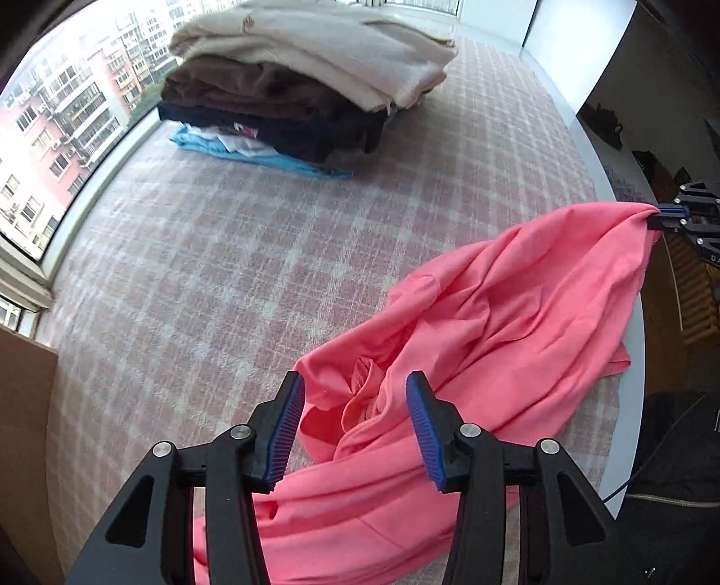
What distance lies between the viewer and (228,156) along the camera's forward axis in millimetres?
240

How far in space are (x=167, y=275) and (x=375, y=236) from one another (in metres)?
0.181

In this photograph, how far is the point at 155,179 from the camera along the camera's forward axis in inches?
9.26

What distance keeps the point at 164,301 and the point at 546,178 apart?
430 millimetres

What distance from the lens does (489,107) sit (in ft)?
1.005

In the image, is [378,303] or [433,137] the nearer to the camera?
[378,303]

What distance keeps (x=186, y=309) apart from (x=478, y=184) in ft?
0.960

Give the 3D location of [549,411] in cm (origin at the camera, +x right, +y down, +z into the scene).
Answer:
(13.2, 7.5, 14.4)

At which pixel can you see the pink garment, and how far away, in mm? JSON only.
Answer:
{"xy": [486, 342], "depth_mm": 173}

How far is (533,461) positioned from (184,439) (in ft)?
0.687

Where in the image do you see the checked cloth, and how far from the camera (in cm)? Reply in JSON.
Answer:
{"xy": [234, 252], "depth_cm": 20.6}

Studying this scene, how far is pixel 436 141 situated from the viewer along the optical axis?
262 mm

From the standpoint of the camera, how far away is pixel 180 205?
22.2cm

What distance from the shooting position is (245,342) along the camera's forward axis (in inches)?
7.17

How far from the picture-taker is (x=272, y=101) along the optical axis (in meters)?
0.173

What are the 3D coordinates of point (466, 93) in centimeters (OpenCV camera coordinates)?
(17.5, -33.1, 31.7)

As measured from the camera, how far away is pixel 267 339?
18.3cm

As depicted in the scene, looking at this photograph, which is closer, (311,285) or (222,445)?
(222,445)

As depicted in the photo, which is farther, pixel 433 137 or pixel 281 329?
pixel 433 137
